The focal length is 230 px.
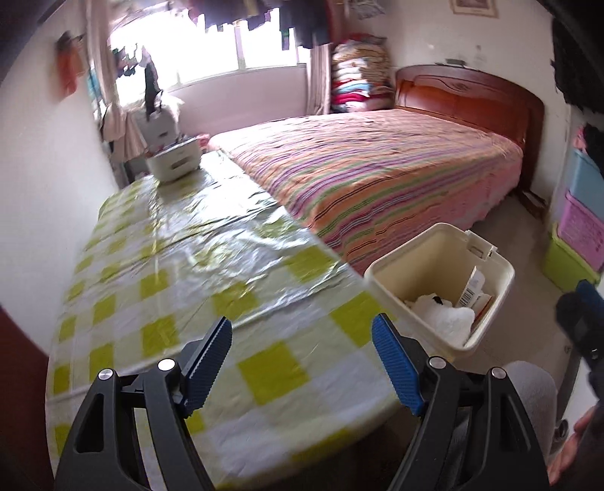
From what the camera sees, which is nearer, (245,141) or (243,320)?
(243,320)

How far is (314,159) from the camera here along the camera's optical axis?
619 mm

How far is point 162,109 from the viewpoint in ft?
4.537

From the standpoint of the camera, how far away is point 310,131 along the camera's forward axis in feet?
3.237

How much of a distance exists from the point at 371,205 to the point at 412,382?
45.8 centimetres

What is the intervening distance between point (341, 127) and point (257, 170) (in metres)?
0.641

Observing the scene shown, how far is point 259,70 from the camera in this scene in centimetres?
204.4

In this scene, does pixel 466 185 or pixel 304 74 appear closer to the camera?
pixel 466 185

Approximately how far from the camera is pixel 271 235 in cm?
36.7

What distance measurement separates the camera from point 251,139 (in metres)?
1.004

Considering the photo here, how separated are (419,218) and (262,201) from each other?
444 millimetres

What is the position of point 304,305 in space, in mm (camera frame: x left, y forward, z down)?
(-3, 255, 55)

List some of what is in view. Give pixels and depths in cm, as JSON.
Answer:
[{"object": "white carton", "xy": [471, 287], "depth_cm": 27.1}, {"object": "cream trash bin", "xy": [490, 264], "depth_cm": 27.8}, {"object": "striped bed", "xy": [377, 170], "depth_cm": 53.0}, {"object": "bench", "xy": [196, 287], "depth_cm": 29.2}]

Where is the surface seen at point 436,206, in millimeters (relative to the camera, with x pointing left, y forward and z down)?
(-421, 628, -156)

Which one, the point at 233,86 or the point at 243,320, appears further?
the point at 233,86

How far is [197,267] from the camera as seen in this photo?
32.4 cm

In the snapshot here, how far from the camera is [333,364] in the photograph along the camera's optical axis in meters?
0.197

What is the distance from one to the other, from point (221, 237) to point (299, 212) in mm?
172
